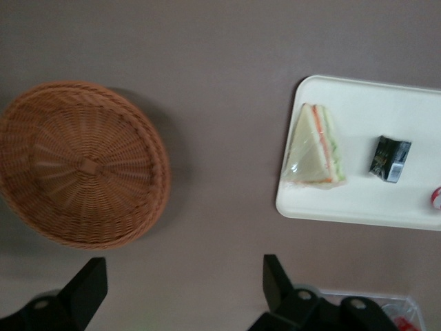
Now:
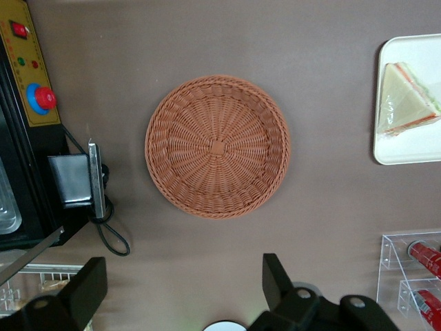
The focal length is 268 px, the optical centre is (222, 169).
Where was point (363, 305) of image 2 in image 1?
on the gripper
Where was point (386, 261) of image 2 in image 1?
hidden
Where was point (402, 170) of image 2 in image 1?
[306, 225]
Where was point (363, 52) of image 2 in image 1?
[279, 84]
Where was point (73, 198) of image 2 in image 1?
out of view
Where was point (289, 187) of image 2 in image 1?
[177, 223]
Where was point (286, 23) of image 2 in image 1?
[189, 32]
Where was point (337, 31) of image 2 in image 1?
[251, 54]
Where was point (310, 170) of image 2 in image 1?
[202, 208]
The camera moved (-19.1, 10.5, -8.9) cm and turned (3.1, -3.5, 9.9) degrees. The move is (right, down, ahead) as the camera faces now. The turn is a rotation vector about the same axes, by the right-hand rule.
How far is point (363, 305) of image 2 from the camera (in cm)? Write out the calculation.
Match in image 1: it moves with the camera, so can't triangulate
Depth by eye ≈ 9.6 cm
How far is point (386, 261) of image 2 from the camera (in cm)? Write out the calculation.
Match in image 1: hidden, so can't triangulate
Depth by eye ≈ 66.6 cm
